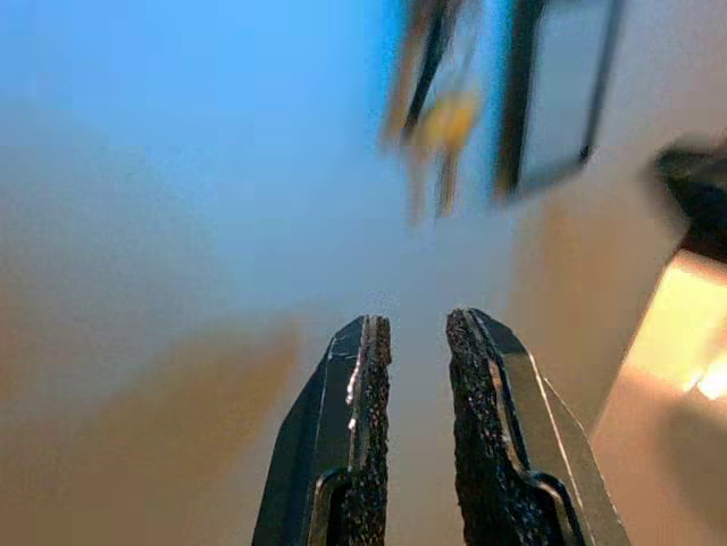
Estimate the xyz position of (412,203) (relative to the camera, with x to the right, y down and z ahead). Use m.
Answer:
(0.019, -0.026, 0.181)

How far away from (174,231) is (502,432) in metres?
0.101

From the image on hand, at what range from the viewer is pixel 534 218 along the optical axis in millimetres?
237

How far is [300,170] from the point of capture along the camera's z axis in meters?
0.145

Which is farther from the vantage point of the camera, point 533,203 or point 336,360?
point 533,203

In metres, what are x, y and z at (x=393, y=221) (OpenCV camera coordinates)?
(0.011, -0.019, 0.179)

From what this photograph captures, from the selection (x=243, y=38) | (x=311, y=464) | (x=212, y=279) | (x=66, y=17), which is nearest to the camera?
(x=311, y=464)

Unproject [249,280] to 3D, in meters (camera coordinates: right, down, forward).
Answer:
(-0.037, 0.004, 0.149)

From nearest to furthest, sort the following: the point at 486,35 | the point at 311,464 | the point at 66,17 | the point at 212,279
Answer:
the point at 311,464 → the point at 66,17 → the point at 212,279 → the point at 486,35

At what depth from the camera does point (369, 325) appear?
0.098 meters

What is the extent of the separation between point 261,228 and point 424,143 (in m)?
0.069

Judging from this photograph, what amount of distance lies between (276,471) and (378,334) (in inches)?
1.42

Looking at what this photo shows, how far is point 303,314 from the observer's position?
0.549 feet

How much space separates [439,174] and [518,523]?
0.141 m

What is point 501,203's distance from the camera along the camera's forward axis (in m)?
0.214

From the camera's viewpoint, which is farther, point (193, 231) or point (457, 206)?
point (457, 206)

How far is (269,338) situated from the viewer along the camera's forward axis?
160mm

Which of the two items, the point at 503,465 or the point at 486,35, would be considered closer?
the point at 503,465

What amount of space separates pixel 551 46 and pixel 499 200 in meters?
0.067

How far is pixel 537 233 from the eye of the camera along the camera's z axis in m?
0.244

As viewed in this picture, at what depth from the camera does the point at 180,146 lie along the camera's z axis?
12.0 centimetres

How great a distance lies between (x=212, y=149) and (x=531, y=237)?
174 millimetres

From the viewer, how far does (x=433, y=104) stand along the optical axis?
0.164 meters
